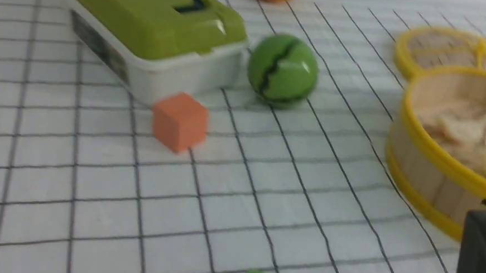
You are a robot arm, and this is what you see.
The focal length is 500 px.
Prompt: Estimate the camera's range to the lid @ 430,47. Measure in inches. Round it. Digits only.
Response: 27

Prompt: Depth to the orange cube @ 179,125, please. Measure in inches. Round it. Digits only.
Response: 17

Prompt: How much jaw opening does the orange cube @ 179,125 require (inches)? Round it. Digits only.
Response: 2

